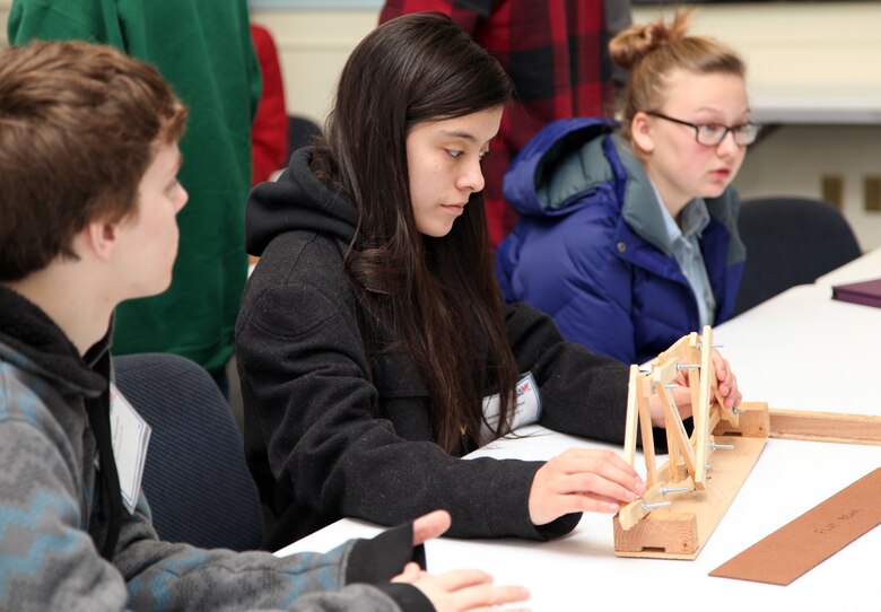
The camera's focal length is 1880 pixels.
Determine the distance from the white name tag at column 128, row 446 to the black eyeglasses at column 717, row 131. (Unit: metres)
1.1 metres
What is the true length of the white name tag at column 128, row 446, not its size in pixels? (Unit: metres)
0.1 metres
